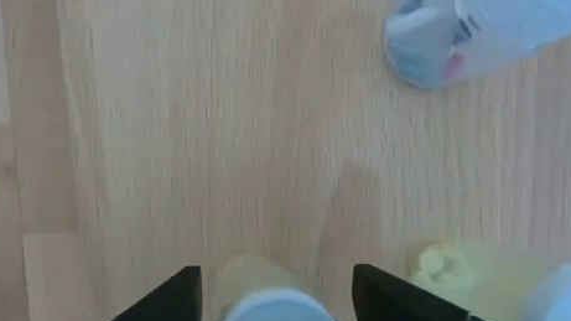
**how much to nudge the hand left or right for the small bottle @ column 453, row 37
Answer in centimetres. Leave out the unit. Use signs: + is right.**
+5.0

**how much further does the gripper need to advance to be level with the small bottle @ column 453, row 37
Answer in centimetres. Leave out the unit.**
2.6

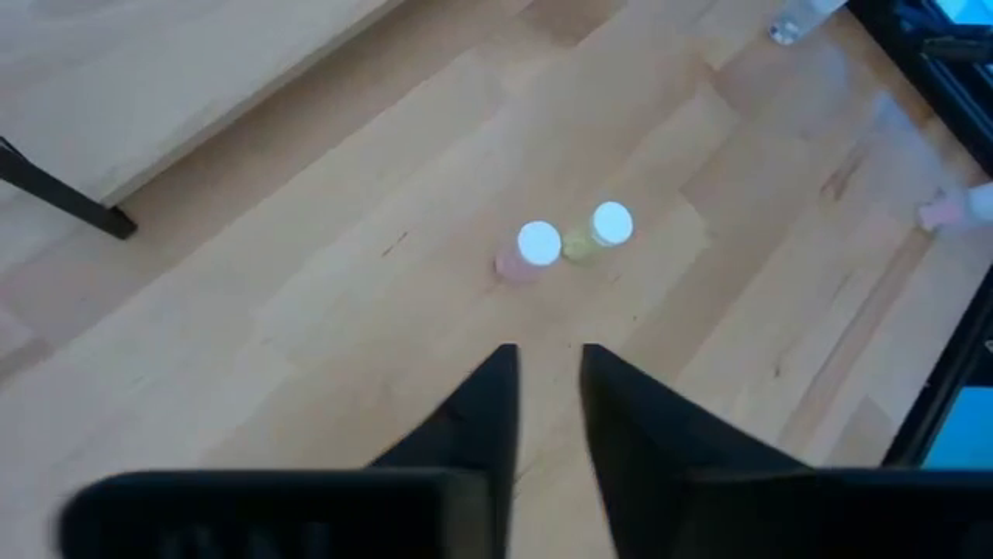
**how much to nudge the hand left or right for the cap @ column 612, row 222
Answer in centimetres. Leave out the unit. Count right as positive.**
+5.8

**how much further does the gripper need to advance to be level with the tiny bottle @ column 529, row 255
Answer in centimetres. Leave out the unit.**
18.5

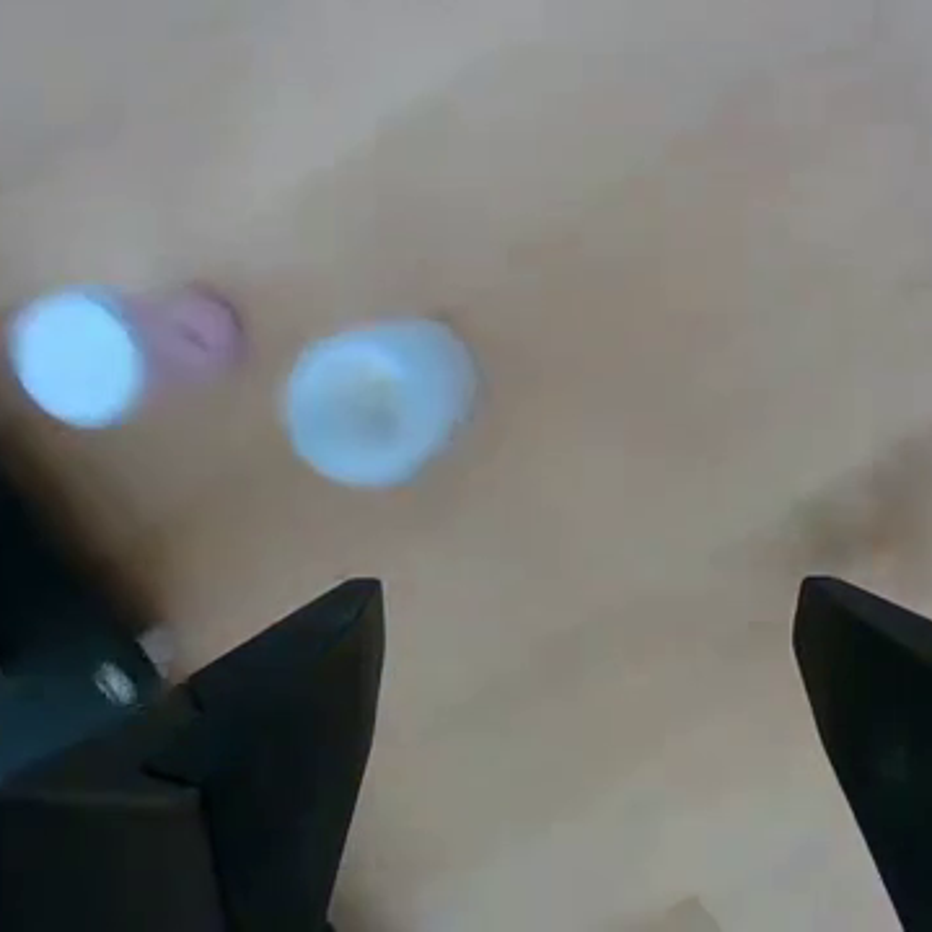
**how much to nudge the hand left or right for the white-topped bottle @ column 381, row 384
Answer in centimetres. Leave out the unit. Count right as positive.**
-3.7

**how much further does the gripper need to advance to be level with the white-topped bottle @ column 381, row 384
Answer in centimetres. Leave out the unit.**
7.4

